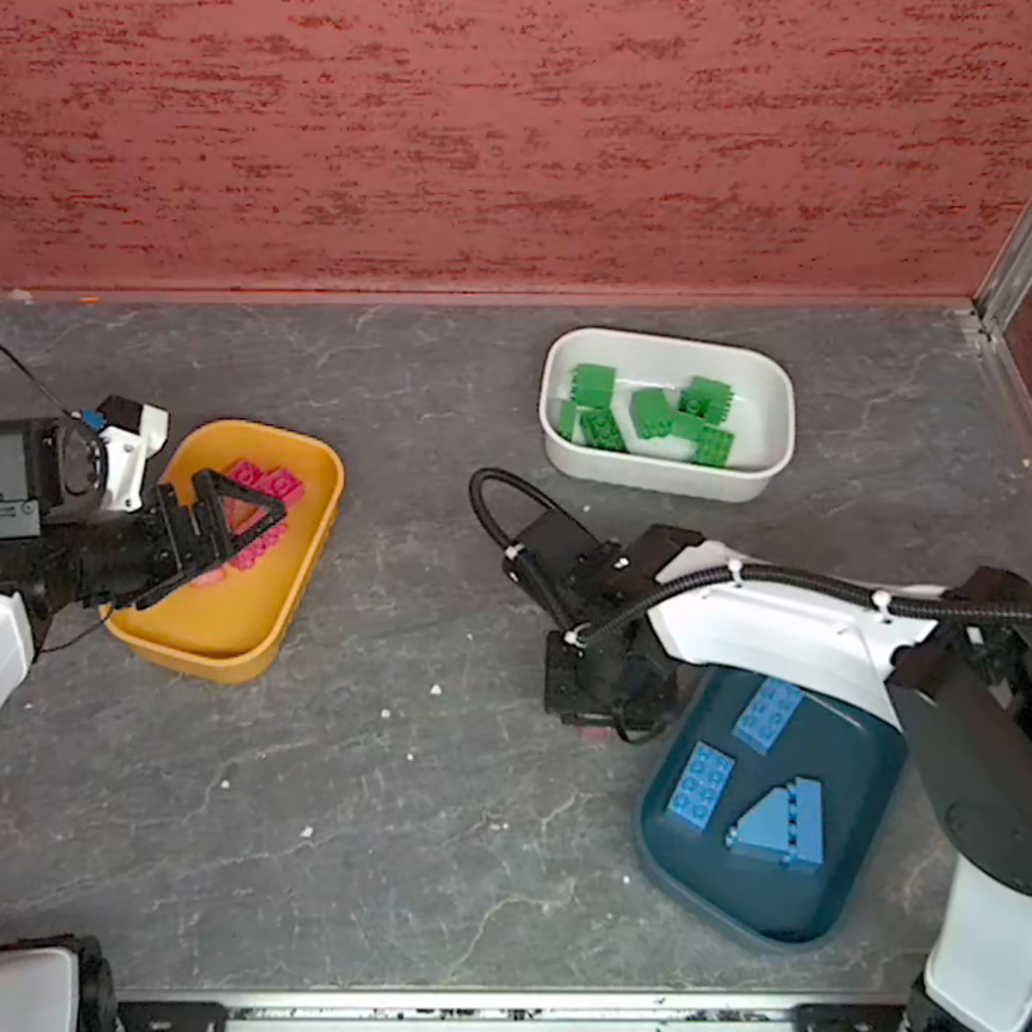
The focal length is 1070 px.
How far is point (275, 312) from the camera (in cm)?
124.0
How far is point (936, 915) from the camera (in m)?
0.827
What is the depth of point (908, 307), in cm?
125.4
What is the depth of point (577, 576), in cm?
75.1
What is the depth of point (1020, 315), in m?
1.270
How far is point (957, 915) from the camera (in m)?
0.604
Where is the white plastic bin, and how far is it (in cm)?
(762, 421), 113.2 cm
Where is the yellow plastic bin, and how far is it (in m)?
(257, 610), 1.002 m
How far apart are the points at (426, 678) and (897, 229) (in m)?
0.733
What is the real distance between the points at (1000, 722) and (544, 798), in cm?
46.1
